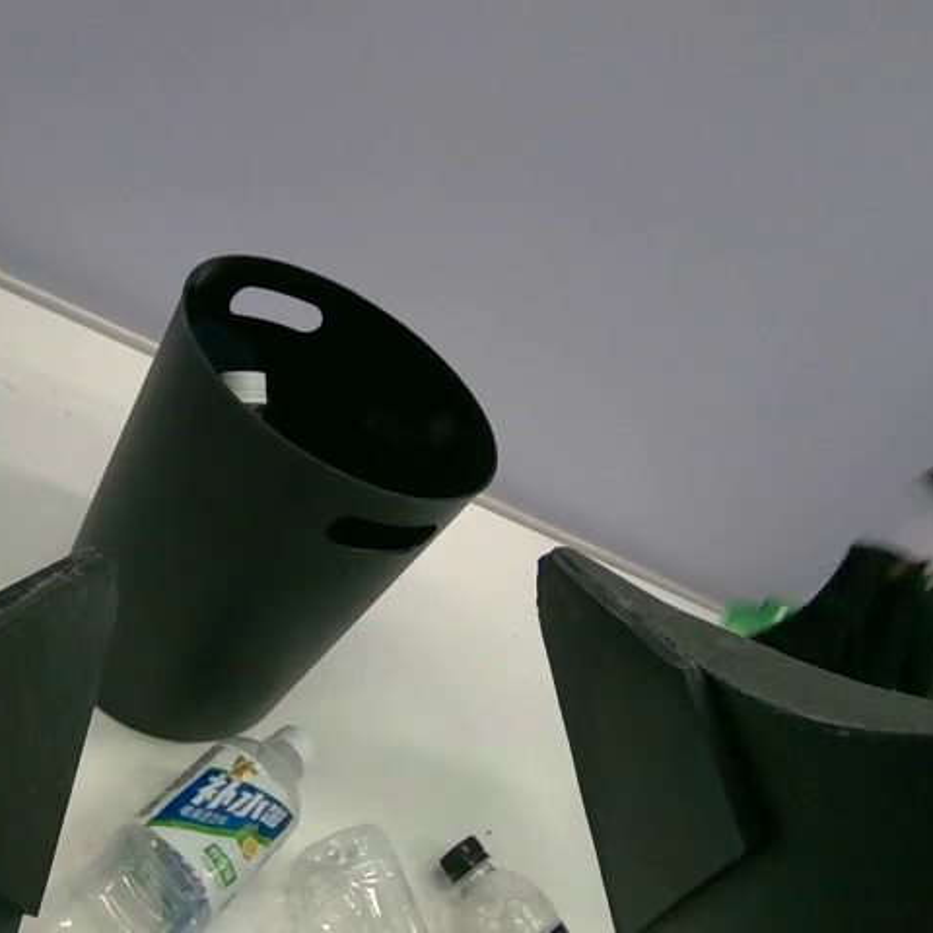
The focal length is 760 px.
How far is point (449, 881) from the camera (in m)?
0.513
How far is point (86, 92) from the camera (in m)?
0.646
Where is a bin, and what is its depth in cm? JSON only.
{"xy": [236, 564], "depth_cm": 37.6}
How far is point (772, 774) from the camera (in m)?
0.068
